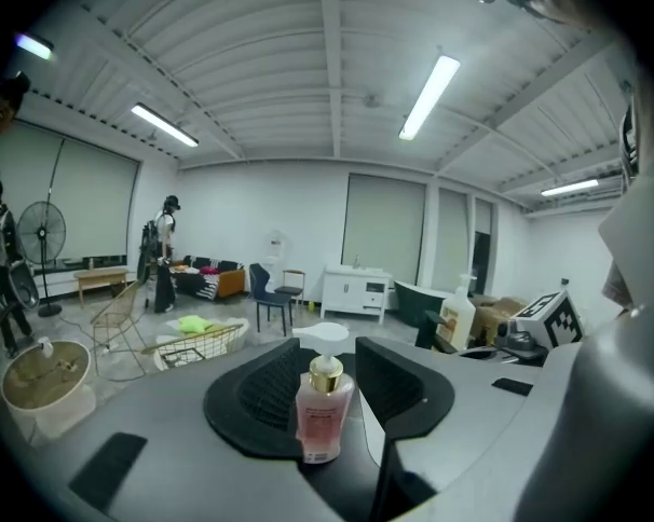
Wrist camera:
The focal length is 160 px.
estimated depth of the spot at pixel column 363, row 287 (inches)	98
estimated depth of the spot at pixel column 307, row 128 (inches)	86
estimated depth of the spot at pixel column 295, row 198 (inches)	117
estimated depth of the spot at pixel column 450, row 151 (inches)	82
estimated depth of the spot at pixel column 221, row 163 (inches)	116
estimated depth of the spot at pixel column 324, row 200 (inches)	117
